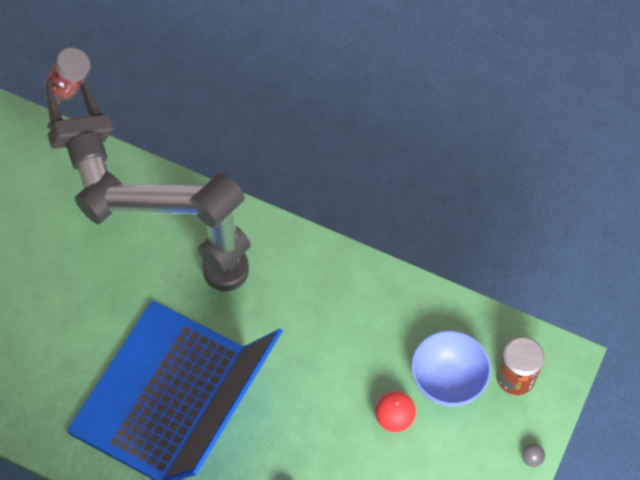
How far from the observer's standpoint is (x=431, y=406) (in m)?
2.75

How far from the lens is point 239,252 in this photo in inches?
108.49

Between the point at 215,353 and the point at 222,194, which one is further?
the point at 215,353

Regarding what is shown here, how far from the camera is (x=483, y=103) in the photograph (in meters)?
3.88

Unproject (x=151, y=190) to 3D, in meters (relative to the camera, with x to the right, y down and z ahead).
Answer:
(-0.299, -0.088, 2.646)

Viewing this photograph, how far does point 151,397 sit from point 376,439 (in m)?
0.42

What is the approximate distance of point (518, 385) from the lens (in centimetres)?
271.4

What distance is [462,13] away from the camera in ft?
13.14

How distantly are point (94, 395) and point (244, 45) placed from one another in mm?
1466

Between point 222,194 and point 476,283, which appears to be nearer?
point 222,194

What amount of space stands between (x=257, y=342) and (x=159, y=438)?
247 mm

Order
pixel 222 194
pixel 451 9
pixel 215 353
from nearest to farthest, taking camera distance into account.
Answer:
pixel 222 194
pixel 215 353
pixel 451 9

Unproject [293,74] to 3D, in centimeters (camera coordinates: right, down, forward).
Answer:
(-6.9, -43.3, 390.2)

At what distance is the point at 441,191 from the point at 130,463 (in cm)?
136.5

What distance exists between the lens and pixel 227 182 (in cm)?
260.4

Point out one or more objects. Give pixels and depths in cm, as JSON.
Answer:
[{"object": "bowl", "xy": [451, 368], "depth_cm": 278.0}, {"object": "can", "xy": [520, 366], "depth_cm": 267.1}]

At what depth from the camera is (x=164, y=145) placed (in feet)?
12.45

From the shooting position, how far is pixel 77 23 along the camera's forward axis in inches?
155.78
